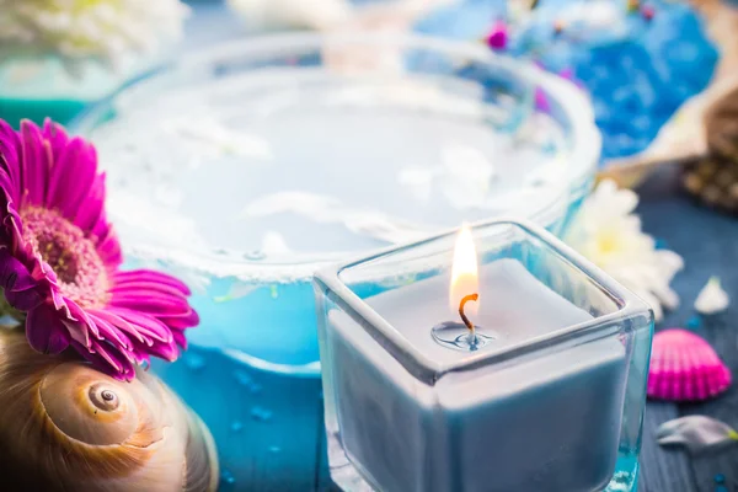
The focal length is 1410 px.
(1) From where this photo was taken, how far away is the white chrysanthemum flower at (625,246)? Tell me briefly.
Solution: The depth is 443 millimetres.
(2) which of the pink scallop shell at (685,368) and the candle flame at (464,272) does the camera see from farther away
Tell me briefly.
Solution: I'd go with the pink scallop shell.
(3) So how far away from us is the pink flower petal at (150,278) in this picture? Tell me briefly.
Solution: I'd estimate 368 millimetres.
(4) how far away is the candle wick at (464,315) from the camera in this shot
Tell me briefly.
Solution: Looks like 326 millimetres.
(5) am i right that point (718,239) is further from camera than point (544,241)
Answer yes or no.
Solution: Yes
(6) Is point (138,331) out past 100 millimetres from the camera? Answer yes or no.
Solution: Yes
(7) Estimate the camera's range to point (578,384). Tell me briefly.
Solution: I'd say 314 millimetres.
